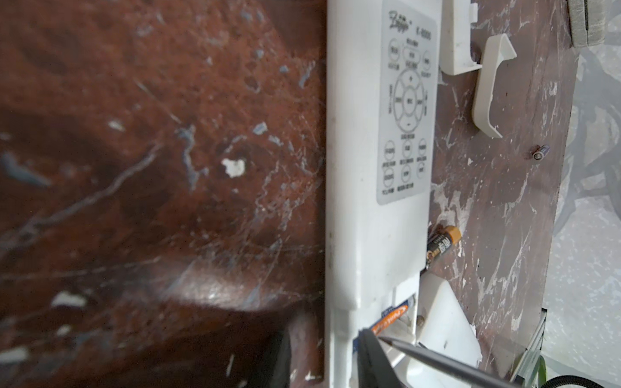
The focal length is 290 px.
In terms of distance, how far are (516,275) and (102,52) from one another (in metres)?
0.42

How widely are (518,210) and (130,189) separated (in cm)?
36.3

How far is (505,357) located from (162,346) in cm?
43.1

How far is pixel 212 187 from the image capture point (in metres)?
0.08

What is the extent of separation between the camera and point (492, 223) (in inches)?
9.64

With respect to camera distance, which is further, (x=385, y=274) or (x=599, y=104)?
(x=599, y=104)

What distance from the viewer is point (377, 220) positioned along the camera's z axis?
0.322 feet

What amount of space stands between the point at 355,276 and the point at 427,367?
0.289ft

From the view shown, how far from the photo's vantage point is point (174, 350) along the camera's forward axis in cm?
7.6

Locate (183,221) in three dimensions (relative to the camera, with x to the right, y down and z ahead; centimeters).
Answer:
(-3.1, 0.6, 7.2)

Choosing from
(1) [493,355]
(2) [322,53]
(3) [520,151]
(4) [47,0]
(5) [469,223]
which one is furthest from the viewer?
(1) [493,355]

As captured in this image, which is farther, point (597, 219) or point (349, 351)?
point (597, 219)

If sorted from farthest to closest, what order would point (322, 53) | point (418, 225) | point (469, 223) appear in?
point (469, 223), point (418, 225), point (322, 53)

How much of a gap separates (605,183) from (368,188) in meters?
0.64

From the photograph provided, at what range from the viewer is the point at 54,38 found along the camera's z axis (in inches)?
2.06

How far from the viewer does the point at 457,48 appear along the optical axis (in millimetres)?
144

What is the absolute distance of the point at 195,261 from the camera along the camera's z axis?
0.08 metres

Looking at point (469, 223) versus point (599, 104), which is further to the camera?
point (599, 104)

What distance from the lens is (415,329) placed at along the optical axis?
0.15 metres

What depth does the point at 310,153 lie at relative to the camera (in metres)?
0.10

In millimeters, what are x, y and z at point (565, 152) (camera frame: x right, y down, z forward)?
(487, -74, 523)

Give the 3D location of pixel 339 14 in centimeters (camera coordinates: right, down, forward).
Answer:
(0.9, -4.9, 8.3)
